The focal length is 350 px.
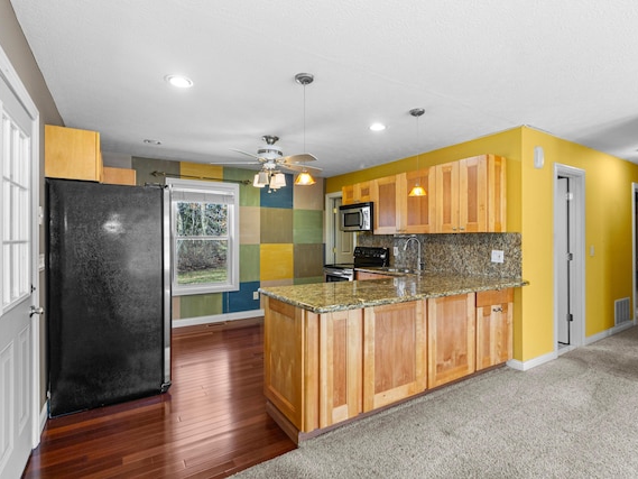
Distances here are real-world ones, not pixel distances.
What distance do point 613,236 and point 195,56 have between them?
5.27m

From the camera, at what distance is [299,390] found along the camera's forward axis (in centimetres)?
226

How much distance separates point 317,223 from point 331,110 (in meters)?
3.44

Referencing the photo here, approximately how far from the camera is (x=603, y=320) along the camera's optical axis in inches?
171

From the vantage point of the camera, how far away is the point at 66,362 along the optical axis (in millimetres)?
2664

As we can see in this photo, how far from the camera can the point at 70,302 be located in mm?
2670

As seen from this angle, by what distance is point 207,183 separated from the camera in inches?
212

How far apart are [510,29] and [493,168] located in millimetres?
1756

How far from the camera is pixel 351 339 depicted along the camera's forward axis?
92.9 inches

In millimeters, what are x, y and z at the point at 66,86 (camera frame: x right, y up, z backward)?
(-1902, 1151, -2690)

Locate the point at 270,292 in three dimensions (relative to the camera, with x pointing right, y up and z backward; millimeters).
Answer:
(-354, -389, -2594)

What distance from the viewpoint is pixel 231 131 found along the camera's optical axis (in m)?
3.76

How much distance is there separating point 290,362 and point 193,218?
3.68 meters

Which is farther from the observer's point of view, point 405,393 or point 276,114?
point 276,114

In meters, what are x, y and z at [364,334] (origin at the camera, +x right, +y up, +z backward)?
(0.32, -0.66, -2.42)

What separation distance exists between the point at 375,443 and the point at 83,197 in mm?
2738

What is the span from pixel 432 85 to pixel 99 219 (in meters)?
2.74

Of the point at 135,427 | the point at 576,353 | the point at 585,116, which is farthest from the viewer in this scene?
the point at 576,353

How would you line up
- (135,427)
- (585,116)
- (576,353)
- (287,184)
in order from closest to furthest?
(135,427)
(585,116)
(576,353)
(287,184)

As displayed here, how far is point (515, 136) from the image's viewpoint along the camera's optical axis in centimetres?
347

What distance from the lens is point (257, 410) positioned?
2729mm

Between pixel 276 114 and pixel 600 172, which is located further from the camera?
pixel 600 172

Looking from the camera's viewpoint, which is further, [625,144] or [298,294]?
[625,144]
